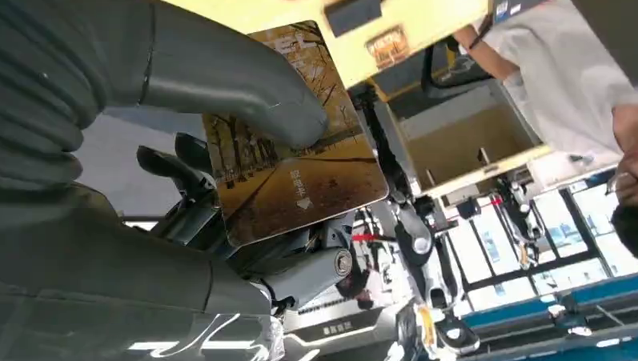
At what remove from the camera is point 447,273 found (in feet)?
6.040

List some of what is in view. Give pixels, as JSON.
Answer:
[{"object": "card", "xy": [292, 146]}]

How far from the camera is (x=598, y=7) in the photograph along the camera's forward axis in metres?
0.282

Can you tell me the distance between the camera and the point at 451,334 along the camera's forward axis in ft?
6.437

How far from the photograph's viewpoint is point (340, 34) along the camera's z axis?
1.559ft

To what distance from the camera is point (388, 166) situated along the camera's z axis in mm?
2091
